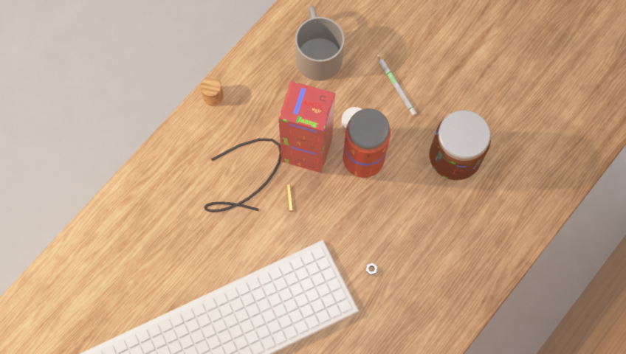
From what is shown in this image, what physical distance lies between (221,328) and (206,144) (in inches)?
12.34

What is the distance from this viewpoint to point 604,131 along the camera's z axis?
1693mm

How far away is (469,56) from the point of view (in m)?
1.733

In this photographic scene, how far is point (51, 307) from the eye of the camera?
1.595 metres

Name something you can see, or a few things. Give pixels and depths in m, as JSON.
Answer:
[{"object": "mug", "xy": [319, 46], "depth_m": 1.732}]

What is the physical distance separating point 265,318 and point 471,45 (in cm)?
59.4

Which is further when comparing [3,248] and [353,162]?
[3,248]

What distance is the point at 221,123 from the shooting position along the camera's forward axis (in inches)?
66.63

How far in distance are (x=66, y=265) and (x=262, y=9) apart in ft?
3.583

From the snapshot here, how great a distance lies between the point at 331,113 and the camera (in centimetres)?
151.5

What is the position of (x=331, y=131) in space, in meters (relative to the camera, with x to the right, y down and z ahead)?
(0.029, -0.073, 1.615)

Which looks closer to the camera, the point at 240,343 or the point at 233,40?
the point at 240,343

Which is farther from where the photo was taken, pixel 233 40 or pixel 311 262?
pixel 233 40

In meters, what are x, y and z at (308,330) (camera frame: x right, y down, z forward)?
(-0.006, 0.240, 1.573)

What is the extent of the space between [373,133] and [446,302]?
30.2cm

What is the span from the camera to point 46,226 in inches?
91.99

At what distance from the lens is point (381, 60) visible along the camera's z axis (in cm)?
172.1

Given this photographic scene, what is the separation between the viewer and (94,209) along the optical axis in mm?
1645
